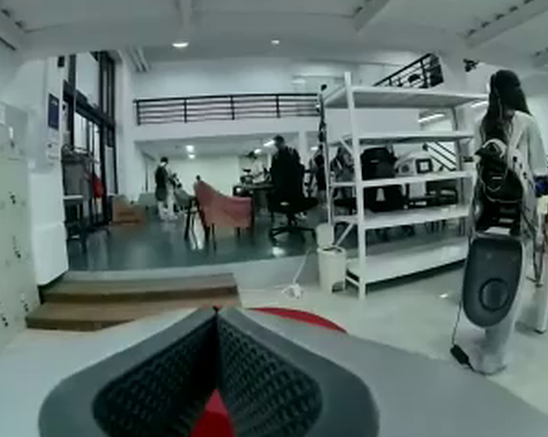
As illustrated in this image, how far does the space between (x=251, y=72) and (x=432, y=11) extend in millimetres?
3436

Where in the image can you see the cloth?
(321, 318)

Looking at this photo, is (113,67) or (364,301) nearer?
(364,301)

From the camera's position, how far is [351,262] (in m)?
2.81

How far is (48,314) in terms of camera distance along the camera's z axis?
5.728 ft

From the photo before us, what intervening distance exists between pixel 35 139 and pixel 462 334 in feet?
14.00

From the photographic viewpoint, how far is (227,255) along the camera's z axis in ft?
9.98

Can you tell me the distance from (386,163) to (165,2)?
284.2cm

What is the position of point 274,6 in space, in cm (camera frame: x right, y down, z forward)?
(7.5, -212.1, 234.1)

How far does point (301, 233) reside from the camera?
3.88m

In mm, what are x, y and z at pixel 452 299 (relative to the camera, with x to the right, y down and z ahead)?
(1477, 687, 2170)

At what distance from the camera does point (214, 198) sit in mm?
3278

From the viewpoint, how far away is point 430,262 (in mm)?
2616

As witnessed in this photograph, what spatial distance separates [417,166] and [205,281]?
228.0 centimetres

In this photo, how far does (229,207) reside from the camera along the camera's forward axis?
3.35 m

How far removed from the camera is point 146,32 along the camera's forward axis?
85.62 inches

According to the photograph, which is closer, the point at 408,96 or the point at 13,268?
the point at 13,268

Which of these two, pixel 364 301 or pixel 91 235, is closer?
pixel 364 301
